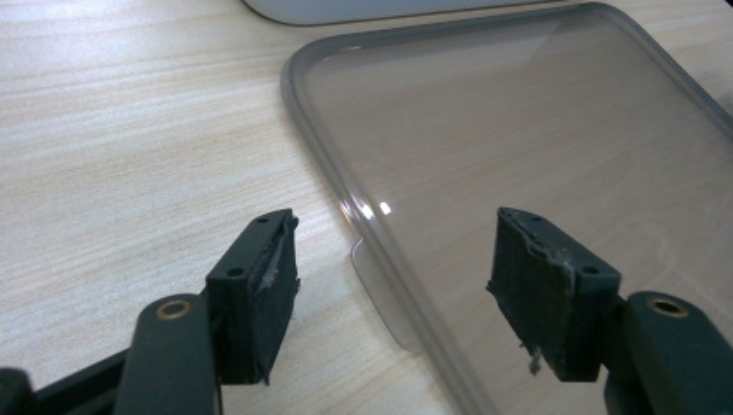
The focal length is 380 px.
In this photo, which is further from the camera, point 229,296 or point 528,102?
point 528,102

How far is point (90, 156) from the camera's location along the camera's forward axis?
0.13m

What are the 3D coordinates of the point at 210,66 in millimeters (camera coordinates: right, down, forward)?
(-68, -61, 162)

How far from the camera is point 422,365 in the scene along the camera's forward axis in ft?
0.43

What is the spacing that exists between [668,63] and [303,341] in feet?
1.21

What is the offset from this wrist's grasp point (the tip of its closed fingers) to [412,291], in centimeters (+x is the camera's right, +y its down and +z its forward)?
(0.8, 2.4, 2.9)

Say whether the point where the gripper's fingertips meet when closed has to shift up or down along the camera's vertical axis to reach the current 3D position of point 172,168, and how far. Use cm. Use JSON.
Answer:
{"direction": "up", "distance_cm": 2.2}

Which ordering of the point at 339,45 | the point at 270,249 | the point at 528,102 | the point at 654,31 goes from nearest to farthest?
the point at 270,249 < the point at 339,45 < the point at 528,102 < the point at 654,31

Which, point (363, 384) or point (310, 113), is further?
point (310, 113)

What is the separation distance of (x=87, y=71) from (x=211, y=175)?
0.209 feet

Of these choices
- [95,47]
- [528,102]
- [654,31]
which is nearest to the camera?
[95,47]

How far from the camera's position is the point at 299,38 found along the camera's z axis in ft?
0.61

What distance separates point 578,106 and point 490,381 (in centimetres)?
18.6

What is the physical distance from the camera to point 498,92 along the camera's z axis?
0.712 ft

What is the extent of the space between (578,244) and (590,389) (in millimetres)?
98

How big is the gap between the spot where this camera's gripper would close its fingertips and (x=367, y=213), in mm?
40

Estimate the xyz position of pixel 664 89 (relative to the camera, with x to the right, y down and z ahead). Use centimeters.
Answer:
(23.0, -9.2, 28.8)

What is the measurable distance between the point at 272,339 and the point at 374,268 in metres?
0.07

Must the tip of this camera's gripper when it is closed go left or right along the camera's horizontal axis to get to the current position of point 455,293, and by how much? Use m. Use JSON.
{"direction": "right", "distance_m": 0.026}

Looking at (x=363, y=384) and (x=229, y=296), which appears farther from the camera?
(x=363, y=384)

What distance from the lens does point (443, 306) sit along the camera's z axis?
0.473ft

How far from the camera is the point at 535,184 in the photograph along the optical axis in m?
0.19

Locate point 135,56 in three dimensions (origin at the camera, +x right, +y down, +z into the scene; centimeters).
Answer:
(-9.4, -6.2, 15.2)

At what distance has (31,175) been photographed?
0.12 meters

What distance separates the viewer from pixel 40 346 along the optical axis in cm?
10.1

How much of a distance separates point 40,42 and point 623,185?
28.5 cm

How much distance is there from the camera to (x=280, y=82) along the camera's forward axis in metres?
0.17
